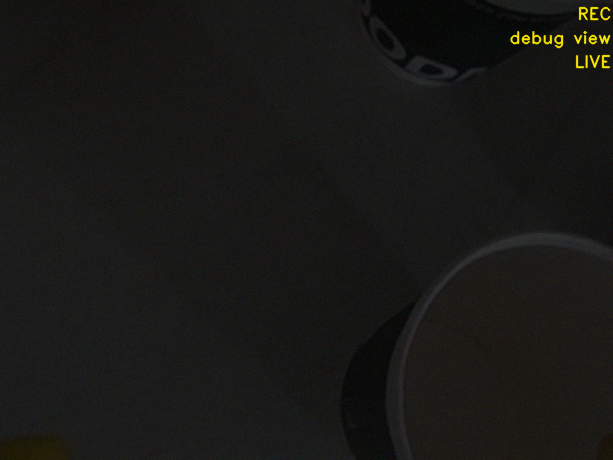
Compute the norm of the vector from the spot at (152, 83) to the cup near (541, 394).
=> 17.8 cm
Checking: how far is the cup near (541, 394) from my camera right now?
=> 32.3 cm
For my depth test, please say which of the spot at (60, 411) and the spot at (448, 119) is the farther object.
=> The spot at (448, 119)
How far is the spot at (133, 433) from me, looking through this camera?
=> 31.9 cm
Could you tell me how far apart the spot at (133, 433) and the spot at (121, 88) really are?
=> 12.2 cm
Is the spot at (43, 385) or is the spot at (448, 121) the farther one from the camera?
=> The spot at (448, 121)
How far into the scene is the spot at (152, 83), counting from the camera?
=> 34.3 cm
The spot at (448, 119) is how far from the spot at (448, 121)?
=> 0.1 cm
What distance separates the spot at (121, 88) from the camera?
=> 34.0 cm
